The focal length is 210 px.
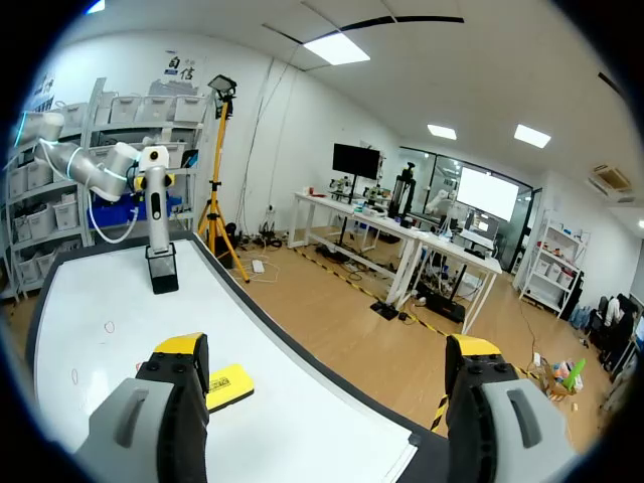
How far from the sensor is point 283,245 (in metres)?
2.876

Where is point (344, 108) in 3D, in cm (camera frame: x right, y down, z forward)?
(32.3, -256.0, 333.5)

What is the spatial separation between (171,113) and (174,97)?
16.2cm

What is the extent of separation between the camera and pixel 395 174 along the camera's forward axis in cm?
563.7

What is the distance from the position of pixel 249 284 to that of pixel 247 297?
1.494 m

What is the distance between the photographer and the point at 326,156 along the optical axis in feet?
11.381

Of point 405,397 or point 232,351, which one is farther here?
point 405,397

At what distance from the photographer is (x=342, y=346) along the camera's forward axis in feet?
4.515

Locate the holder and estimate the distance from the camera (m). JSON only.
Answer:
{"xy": [162, 273], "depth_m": 0.386}

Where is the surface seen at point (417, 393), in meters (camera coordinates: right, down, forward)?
(0.566, 0.931, 1.010)

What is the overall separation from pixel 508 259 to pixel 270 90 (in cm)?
616.0

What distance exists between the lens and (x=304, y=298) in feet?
6.031

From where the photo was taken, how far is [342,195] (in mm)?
2962

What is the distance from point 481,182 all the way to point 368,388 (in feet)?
6.395

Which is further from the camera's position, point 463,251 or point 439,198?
point 439,198

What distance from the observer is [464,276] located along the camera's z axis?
96.26 inches

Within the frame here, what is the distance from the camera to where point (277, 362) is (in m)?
0.318

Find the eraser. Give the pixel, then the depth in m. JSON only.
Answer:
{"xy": [229, 384], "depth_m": 0.228}
